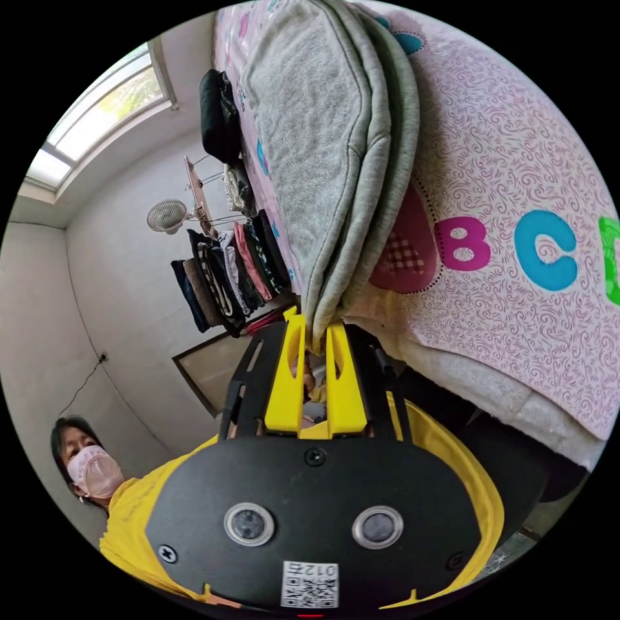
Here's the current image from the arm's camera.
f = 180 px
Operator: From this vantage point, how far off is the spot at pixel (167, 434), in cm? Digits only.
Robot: 180.8
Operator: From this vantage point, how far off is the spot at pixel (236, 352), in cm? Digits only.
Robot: 199.1
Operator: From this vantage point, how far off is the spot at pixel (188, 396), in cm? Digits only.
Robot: 184.0
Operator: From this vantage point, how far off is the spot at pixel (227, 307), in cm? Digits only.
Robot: 78.3
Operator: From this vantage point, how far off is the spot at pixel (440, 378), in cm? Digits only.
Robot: 16.5
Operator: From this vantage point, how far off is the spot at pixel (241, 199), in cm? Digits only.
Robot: 92.7
